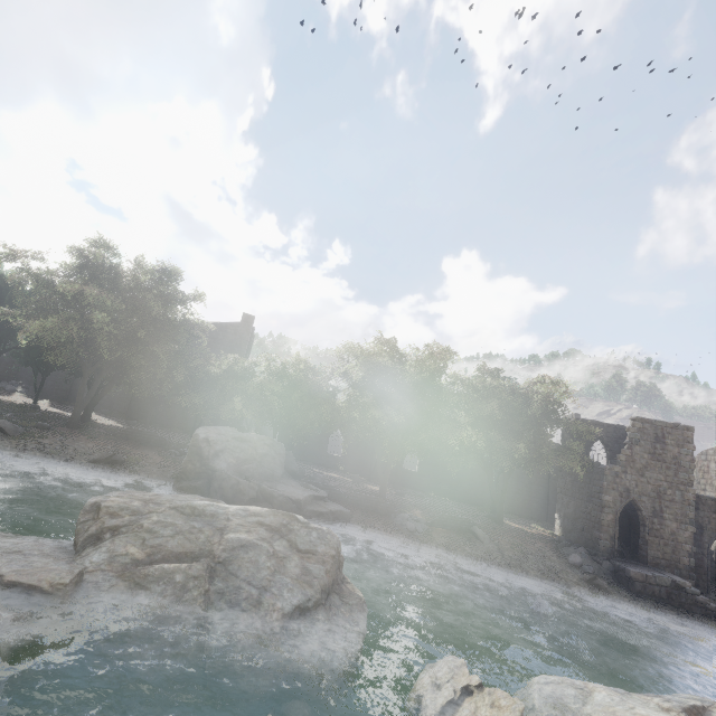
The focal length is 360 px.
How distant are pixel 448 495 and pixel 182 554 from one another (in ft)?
107

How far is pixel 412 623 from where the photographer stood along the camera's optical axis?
1378 centimetres

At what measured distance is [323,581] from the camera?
10438 mm

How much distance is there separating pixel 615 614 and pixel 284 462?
19611 millimetres

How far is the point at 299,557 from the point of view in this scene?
34.9ft

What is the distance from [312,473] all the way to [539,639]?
18009mm

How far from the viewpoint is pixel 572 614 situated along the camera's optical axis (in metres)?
17.2

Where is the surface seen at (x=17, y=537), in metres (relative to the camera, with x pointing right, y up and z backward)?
(-9.37, -4.94, -9.85)

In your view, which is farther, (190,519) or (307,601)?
(190,519)

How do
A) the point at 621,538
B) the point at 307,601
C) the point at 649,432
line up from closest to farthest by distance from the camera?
the point at 307,601, the point at 649,432, the point at 621,538

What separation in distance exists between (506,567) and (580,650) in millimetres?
5782

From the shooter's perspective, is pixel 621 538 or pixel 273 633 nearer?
pixel 273 633

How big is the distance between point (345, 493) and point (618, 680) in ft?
51.7

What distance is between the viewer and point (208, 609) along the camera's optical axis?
8938mm

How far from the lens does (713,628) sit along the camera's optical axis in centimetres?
1958

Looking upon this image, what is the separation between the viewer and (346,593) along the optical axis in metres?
11.0

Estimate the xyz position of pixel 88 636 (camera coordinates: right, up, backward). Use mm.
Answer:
(-6036, -6237, -8031)

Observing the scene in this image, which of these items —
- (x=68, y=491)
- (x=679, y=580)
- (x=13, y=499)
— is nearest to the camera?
(x=13, y=499)

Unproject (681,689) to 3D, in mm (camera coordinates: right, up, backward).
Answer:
(12178, -12472, -13461)

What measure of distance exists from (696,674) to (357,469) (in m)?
27.4

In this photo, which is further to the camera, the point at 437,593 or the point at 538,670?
the point at 437,593

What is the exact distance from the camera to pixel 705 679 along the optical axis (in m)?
14.6

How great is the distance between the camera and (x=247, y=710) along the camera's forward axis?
7914 mm
